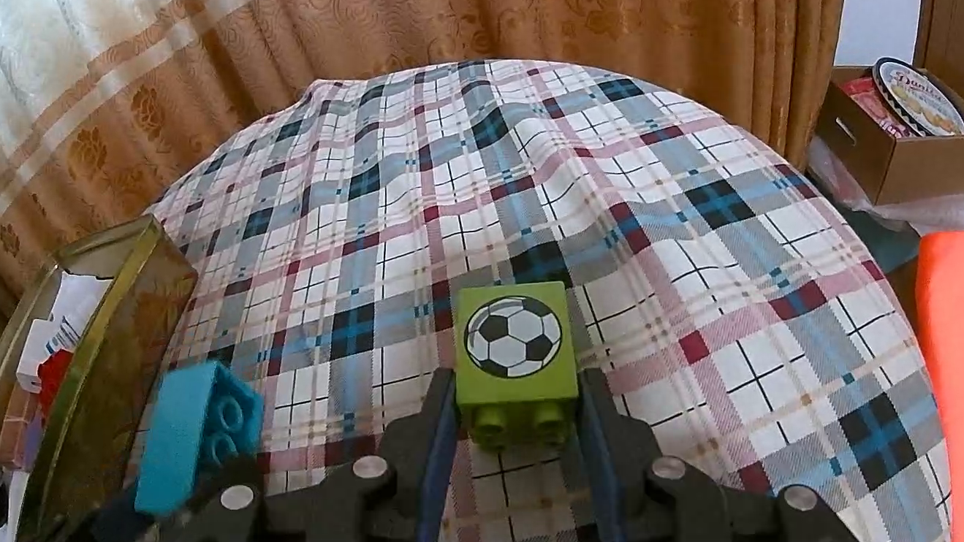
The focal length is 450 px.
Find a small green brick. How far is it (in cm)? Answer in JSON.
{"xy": [515, 341], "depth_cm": 11.5}
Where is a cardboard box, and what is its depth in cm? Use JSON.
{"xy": [893, 169], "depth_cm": 53.0}
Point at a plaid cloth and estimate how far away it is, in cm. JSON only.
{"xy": [738, 321], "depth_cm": 13.1}
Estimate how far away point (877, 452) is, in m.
0.088
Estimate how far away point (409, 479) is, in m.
0.076
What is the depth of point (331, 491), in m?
0.067
